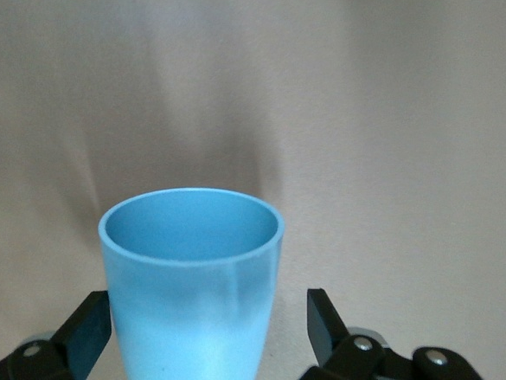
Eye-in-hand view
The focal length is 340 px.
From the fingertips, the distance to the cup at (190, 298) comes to two inches.
